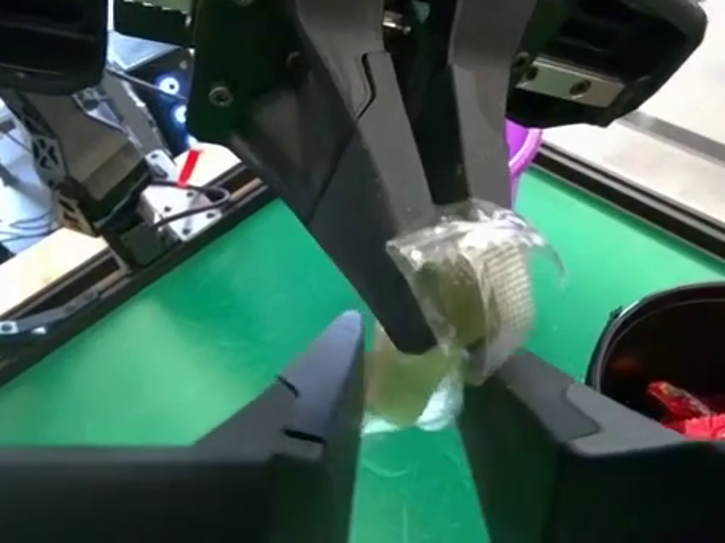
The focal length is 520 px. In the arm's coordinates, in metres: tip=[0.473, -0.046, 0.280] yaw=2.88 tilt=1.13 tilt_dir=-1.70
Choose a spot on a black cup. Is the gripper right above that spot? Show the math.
Black cup: at (722, 370)
Spot straight below the gripper: (421, 342)
Offset right in the picture: about 0.153 m
Offset up in the picture: about 0.107 m, after correcting for the viewing angle (in raw pixels, the point is below the landing spot)
Picture right, in the arm's axes = (cos(yaw), sin(yaw)) = (cos(2.88), sin(2.88)) = (-0.966, 0.259)
Picture up, in the arm's axes = (-sin(yaw), cos(yaw)) = (-0.259, -0.966)
Move = offset right * picture right + offset up * picture up = 0.153 * (-0.966, 0.259) + 0.107 * (-0.259, -0.966) = (-0.176, -0.064) m
Goal = tip + move = (0.473, -0.046) + (-0.176, -0.064) = (0.297, -0.110) m
Distance to move = sqrt((-0.176)^2 + (-0.064)^2) = 0.187 m
Lined up (within 0.02 m)? 0.187 >= 0.02, so no
